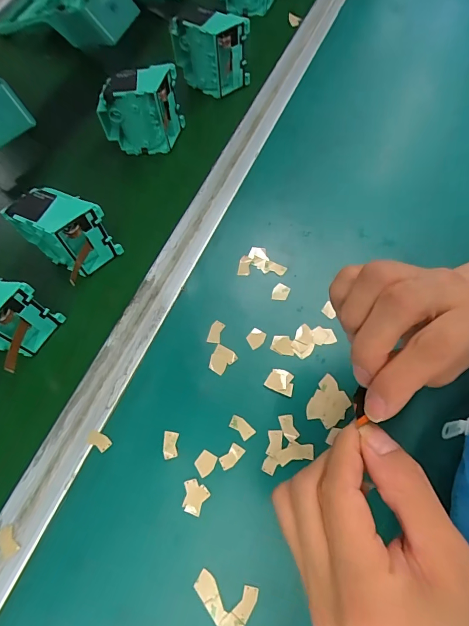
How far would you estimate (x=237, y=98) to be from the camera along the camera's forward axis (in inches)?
18.19

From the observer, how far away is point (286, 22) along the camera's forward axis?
1.634 ft

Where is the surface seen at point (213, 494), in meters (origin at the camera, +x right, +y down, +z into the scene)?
(-0.016, 0.136, 0.285)

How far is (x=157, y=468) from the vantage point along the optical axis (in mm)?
293

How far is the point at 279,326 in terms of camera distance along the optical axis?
336 millimetres

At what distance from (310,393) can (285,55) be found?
1.372 feet

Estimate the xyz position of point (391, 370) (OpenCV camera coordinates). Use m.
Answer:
(0.069, 0.025, 0.167)

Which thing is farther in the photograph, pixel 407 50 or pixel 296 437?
pixel 407 50

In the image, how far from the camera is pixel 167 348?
329 mm

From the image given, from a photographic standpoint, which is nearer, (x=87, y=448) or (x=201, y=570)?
(x=201, y=570)

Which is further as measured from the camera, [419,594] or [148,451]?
[148,451]

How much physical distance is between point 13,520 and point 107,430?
9.0 centimetres

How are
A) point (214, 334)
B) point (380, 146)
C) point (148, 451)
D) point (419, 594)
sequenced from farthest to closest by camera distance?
point (380, 146)
point (214, 334)
point (148, 451)
point (419, 594)

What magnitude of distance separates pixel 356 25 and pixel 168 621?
0.686m

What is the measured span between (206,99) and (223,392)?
1.166 ft

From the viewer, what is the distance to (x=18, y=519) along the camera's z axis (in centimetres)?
28.3

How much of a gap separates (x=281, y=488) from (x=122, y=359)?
0.194m

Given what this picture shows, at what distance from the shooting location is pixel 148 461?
0.295 meters

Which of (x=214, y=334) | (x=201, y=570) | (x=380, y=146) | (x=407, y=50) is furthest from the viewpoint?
(x=380, y=146)

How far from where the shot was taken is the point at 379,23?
0.524 meters

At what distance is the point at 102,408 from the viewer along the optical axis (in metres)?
0.312

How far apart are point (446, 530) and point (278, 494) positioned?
0.071m

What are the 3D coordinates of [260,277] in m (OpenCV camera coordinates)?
(0.024, -0.033, 0.357)
